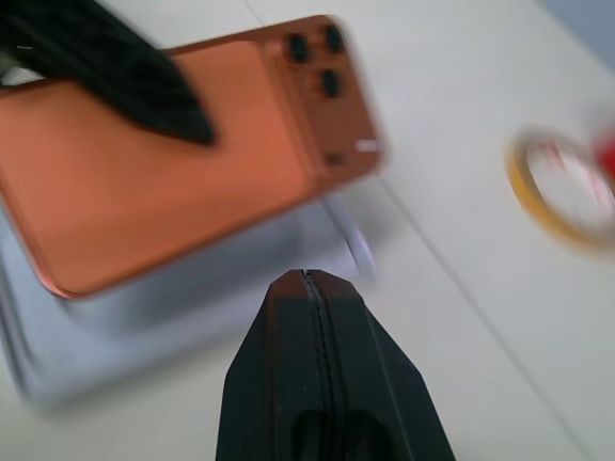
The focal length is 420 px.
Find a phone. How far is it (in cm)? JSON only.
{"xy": [108, 200], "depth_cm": 15.6}
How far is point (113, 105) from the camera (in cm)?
15.5
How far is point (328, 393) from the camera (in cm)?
6.0
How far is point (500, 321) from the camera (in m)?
0.268
